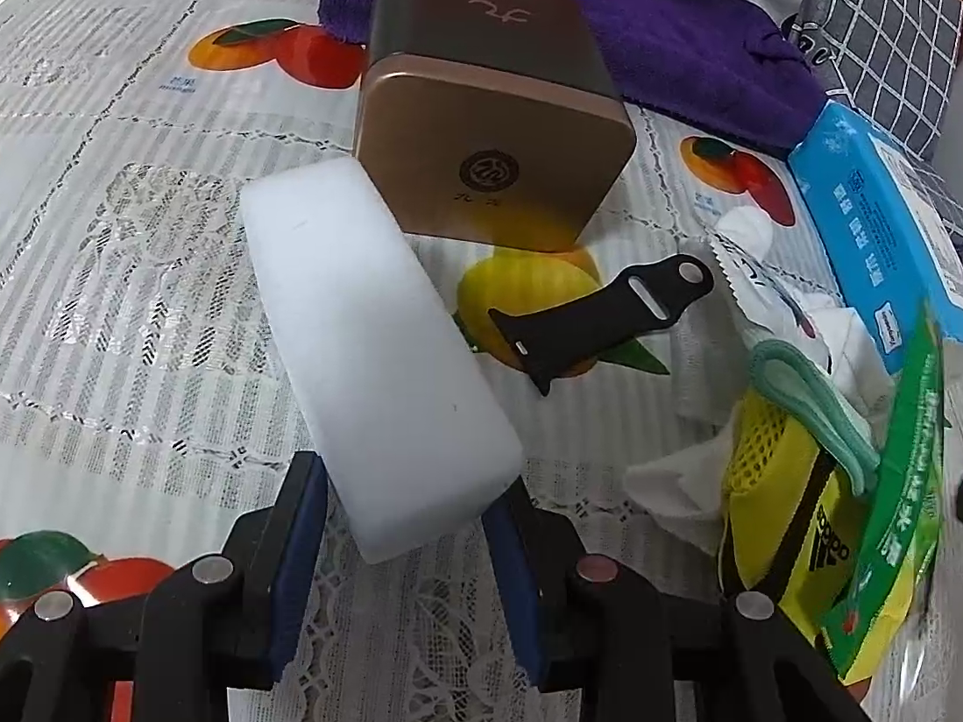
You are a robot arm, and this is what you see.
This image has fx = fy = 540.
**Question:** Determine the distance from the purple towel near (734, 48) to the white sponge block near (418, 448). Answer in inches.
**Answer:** In the real scene, the purple towel near (734, 48) and the white sponge block near (418, 448) are separated by 17 inches, point to point.

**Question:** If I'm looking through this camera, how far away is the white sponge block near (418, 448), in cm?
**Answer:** The white sponge block near (418, 448) has a depth from the camera of 9 centimetres.

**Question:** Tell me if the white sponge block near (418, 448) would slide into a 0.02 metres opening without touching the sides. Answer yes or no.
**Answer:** No

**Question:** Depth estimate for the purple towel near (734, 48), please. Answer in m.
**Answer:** The purple towel near (734, 48) is at a depth of 0.33 metres.

